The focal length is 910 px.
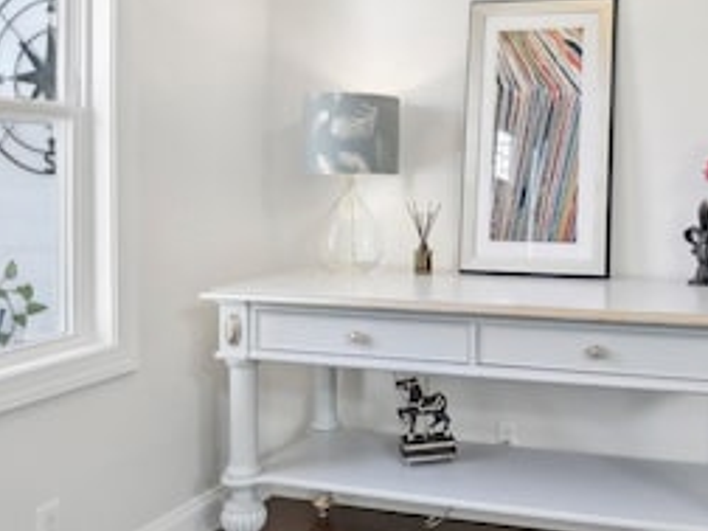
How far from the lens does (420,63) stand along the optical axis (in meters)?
3.25

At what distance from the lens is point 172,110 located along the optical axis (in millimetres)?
3076

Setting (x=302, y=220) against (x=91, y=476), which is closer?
(x=91, y=476)

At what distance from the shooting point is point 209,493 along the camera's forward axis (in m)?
3.37

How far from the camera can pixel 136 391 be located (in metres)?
3.04

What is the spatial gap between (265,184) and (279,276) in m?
0.46

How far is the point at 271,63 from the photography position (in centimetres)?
350

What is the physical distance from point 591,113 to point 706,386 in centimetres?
102

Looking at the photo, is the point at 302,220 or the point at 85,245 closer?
the point at 85,245

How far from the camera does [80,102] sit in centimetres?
283

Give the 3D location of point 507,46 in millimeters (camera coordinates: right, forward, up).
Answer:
(520, 3055, 752)

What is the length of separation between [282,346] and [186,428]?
548 millimetres

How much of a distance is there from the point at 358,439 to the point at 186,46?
1.43 metres

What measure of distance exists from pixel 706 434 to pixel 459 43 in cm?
157

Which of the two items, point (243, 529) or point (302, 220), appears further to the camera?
point (302, 220)

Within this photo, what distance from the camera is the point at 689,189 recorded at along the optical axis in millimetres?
2832

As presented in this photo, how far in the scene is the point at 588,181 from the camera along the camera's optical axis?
2942 millimetres

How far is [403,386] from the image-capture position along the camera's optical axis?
329 centimetres

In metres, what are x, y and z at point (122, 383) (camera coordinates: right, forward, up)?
(-0.65, 2.98, -0.33)

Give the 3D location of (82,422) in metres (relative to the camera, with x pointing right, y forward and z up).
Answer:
(-0.72, 2.85, -0.42)

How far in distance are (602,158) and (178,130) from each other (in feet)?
4.52
